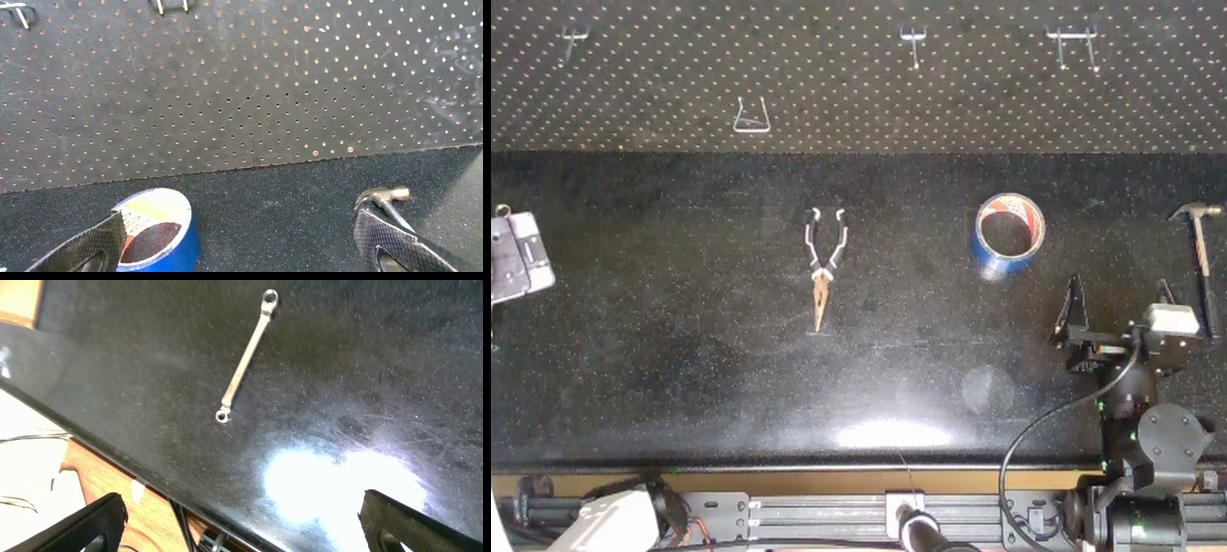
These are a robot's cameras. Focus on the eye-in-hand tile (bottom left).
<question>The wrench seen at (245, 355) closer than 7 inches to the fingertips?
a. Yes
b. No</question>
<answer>b.</answer>
